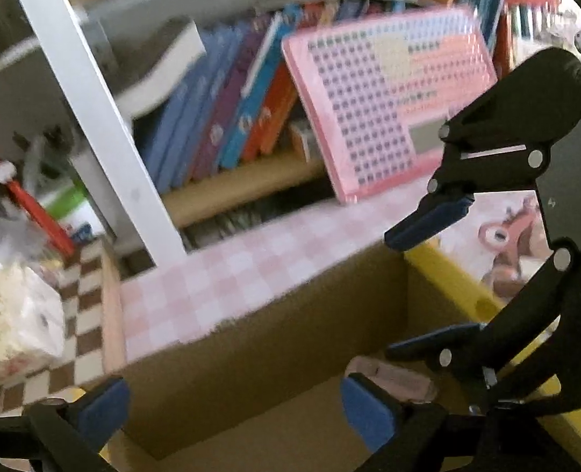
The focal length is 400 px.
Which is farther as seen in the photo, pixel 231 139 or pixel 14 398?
pixel 231 139

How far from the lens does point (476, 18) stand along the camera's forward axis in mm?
545

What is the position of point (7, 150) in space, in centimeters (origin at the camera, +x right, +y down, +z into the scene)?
(-45.2, -15.6, 52.8)

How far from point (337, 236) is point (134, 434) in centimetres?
29.9

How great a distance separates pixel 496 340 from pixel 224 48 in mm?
452

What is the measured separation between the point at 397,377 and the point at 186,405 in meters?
0.16

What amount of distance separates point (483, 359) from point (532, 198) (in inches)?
15.90

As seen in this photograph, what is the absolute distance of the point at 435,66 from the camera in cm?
49.3

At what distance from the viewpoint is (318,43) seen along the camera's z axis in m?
0.45

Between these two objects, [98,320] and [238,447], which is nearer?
[238,447]

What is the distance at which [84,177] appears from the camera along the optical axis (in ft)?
1.50

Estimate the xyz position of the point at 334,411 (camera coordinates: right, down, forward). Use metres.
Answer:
(0.037, 0.133, 0.287)

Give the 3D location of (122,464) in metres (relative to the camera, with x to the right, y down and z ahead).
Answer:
(-0.100, 0.138, 0.200)

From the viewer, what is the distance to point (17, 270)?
30.9cm

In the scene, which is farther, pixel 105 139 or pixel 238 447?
pixel 105 139

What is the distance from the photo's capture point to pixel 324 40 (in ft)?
1.48

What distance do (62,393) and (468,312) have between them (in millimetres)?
318

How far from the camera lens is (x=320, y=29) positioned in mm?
449

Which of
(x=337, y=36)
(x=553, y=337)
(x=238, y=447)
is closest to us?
(x=553, y=337)

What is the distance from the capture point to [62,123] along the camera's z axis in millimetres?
571

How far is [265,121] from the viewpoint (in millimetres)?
521

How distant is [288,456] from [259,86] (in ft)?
1.39

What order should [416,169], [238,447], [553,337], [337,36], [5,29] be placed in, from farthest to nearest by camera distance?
[416,169] → [337,36] → [5,29] → [238,447] → [553,337]
